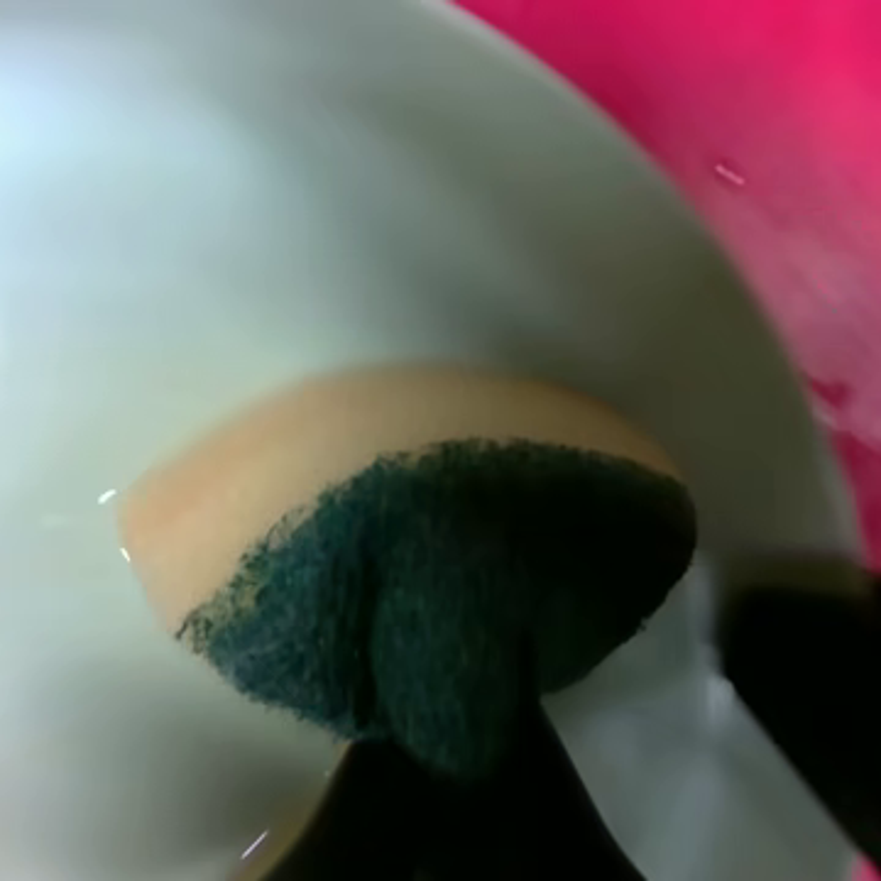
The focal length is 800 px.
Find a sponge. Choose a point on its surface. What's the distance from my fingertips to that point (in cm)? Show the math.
Where the fingertips would meet: at (453, 724), depth ≈ 9.5 cm
Sponge: at (441, 515), depth ≈ 7.6 cm
Forward = object depth - fingertip depth = 7.6 - 9.5 = -1.9 cm
Right of the fingertips ≈ -0.1 cm
Down from the fingertips ≈ -2.7 cm
Straight-line distance = sqrt(forward^2 + right^2 + down^2) = sqrt((-1.9)^2 + (-0.1)^2 + (-2.7)^2) = 3.3 cm
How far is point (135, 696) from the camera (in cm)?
9.5
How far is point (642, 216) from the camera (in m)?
0.103
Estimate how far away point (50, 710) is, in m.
0.093
